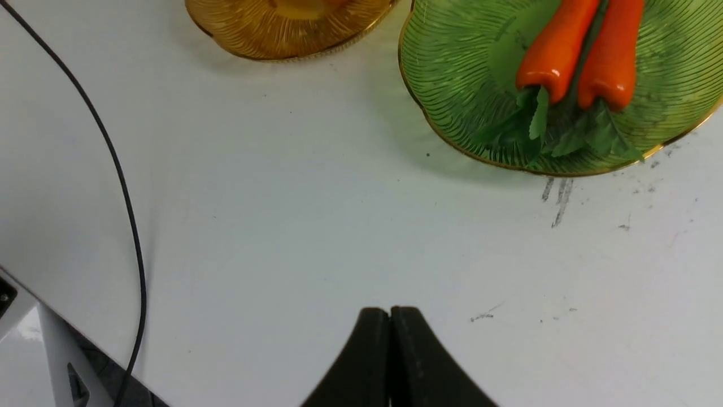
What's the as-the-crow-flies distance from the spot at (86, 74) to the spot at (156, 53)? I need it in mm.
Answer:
Approximately 74 mm.
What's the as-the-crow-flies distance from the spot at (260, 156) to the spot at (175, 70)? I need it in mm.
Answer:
Approximately 142 mm.
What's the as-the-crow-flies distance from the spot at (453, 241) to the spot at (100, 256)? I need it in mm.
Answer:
Approximately 288 mm.
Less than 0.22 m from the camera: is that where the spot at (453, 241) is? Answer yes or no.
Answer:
No.
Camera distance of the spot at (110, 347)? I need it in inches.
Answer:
Approximately 15.1 in.
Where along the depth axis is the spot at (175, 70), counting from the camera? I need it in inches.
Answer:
Approximately 19.0 in.
